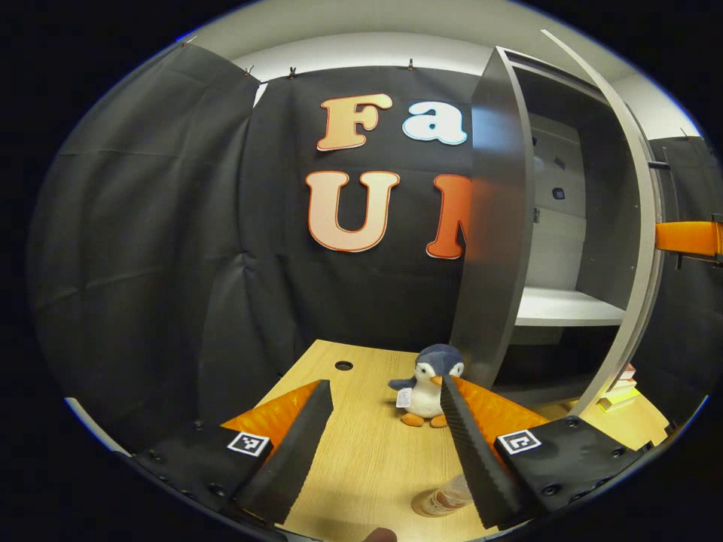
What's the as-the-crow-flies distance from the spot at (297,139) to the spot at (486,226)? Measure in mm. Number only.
791
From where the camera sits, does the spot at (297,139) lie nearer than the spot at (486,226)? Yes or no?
no
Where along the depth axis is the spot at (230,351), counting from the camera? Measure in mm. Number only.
762
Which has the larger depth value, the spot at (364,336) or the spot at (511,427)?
spot at (364,336)
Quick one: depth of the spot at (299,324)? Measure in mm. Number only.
930
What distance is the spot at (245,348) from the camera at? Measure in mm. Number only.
815
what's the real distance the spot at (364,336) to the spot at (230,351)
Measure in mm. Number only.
514
